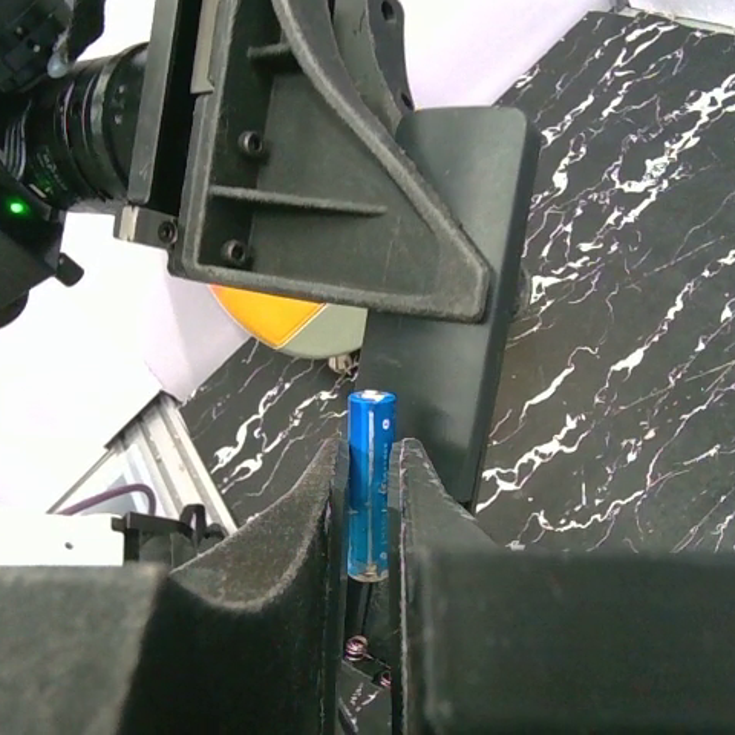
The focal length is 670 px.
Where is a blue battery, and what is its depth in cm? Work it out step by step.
Pixel: (372, 421)
Opposite edges: (368, 582), (372, 389)
Span in the image = √((372 - 368)² + (582 - 389)²) = 193 px
Physical span ≈ 4.0 cm
Distance = focal length × physical span / span in the image = 670 × 4.0 / 193 = 13.9 cm
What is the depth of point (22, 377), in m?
0.695
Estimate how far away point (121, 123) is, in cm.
20.4
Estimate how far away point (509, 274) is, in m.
0.155
